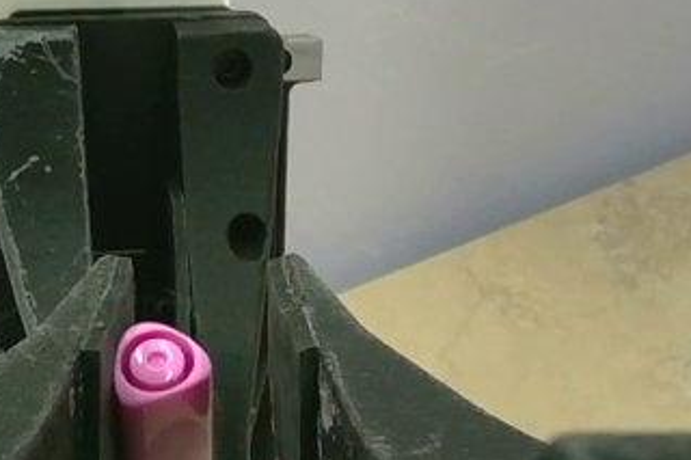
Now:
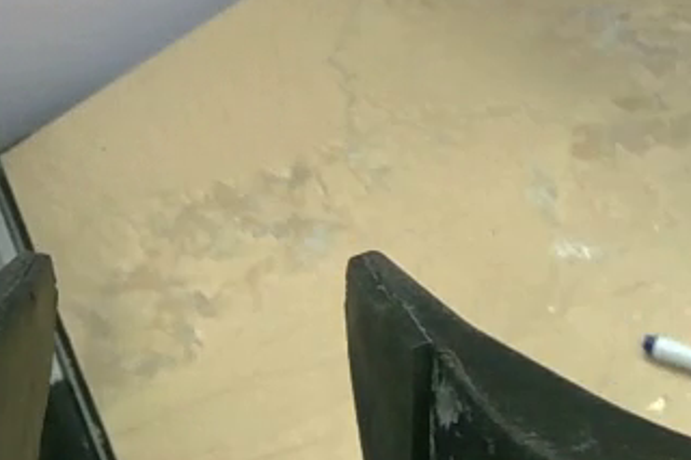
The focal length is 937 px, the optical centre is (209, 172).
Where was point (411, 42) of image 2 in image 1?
[518, 354]
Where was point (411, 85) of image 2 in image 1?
[511, 395]
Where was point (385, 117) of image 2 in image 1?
hidden
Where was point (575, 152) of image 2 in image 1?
out of view
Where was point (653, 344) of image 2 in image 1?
out of view
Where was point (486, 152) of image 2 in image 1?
out of view
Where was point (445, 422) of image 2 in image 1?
on the gripper
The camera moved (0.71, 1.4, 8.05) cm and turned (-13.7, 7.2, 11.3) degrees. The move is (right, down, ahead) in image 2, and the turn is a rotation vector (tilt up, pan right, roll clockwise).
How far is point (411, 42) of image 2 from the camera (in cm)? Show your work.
In image 1: (518, 354)
Lens distortion: small
Corrected for the turn = (518, 354) rotated by (13.7, -7.2, -11.3) degrees = (396, 77)
Disparity in y = 77 − 42 = 35 px
Pixels from centre = 77 − 172 = -95 px
Depth = (focal length × move down − pixels from centre × move ahead) / disparity = (937 × 1.4 − (-95) × 8.05) / 35 = (1311.8 − (-764.75)) / 35 = 2076.55 / 35 = 59.3 cm
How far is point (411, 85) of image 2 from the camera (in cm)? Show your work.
In image 1: (511, 395)
Lens distortion: small
Corrected for the turn = (511, 395) rotated by (13.7, -7.2, -11.3) degrees = (395, 116)
Disparity in y = 116 − 85 = 31 px
Pixels from centre = 116 − 172 = -56 px
Depth = (focal length × move down − pixels from centre × move ahead) / disparity = (937 × 1.4 − (-56) × 8.05) / 31 = (1311.8 − (-450.8)) / 31 = 1762.6 / 31 = 56.9 cm
